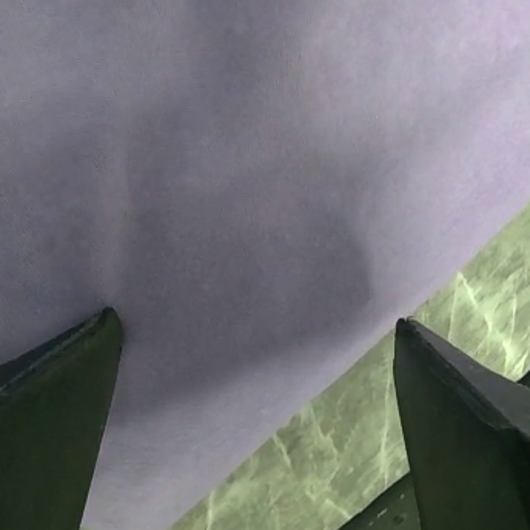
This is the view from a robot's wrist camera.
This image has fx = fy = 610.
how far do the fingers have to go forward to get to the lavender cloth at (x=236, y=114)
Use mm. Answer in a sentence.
Depth-wise, along the approach, the lavender cloth at (x=236, y=114) lies in front of the fingers by 34 millimeters.
